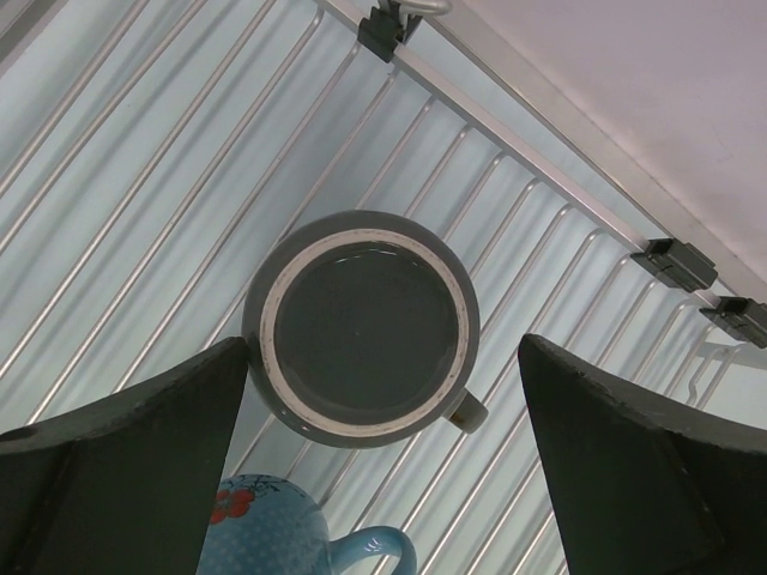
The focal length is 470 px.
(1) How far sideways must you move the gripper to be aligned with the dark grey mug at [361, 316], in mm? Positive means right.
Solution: -7
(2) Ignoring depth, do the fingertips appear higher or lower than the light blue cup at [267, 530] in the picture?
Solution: higher
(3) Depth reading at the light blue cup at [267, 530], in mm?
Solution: 200
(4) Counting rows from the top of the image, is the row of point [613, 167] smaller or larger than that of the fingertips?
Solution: smaller
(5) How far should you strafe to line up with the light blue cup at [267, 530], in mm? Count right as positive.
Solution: -50
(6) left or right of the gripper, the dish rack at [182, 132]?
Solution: left
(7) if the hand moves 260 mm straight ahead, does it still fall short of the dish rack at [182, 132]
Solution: no
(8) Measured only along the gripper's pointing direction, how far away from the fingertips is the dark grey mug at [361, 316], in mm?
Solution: 14
